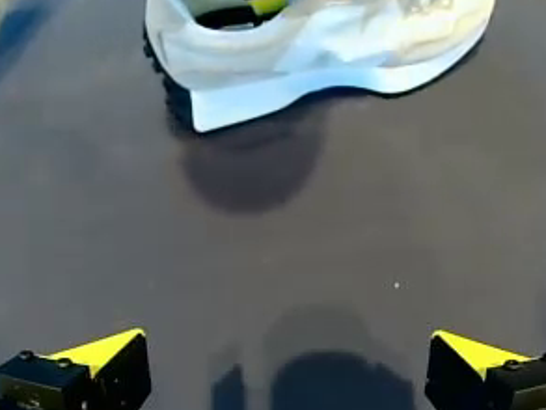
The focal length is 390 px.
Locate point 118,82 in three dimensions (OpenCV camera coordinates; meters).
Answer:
(-0.143, -0.111, 0.330)

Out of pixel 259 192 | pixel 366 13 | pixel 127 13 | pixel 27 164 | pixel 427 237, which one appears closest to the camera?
pixel 366 13

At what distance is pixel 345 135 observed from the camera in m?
0.284

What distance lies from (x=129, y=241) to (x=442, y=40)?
0.912 feet

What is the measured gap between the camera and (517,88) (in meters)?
0.281

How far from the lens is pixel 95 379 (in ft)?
0.269

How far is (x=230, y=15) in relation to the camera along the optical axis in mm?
279

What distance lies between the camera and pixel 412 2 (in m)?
0.235

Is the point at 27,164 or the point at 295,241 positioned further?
the point at 27,164

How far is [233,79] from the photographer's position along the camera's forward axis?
257mm

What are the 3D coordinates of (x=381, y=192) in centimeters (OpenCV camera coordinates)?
(7.5, -0.8, 26.6)

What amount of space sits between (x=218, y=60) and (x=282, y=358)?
0.194 m

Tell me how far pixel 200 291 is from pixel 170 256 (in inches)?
1.33

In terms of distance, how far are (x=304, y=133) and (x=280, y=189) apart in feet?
0.157

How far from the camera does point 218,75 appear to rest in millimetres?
250

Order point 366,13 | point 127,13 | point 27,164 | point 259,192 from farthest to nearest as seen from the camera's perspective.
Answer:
point 127,13 → point 27,164 → point 259,192 → point 366,13

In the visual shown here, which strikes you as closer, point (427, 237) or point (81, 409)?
point (81, 409)

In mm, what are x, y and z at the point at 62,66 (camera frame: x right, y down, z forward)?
(-223, -144, 352)

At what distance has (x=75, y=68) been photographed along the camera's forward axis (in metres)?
0.347

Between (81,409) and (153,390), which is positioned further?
(153,390)

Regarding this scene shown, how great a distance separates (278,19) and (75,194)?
21.1 centimetres

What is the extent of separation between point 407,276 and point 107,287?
0.212 meters

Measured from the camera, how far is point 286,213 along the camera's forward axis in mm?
269
